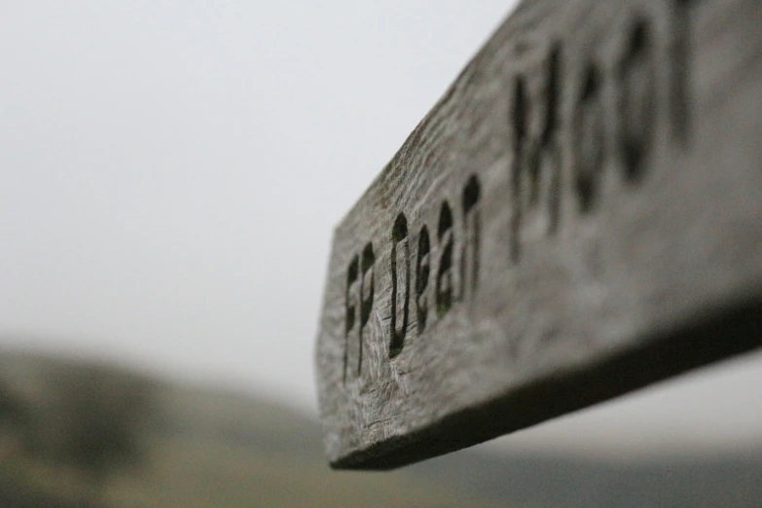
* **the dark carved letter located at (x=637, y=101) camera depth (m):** 0.28
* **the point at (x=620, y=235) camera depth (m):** 0.28
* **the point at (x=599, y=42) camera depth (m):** 0.30
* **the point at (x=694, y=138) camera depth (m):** 0.27
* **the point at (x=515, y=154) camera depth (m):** 0.34
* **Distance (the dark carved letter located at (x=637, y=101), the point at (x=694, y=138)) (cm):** 2
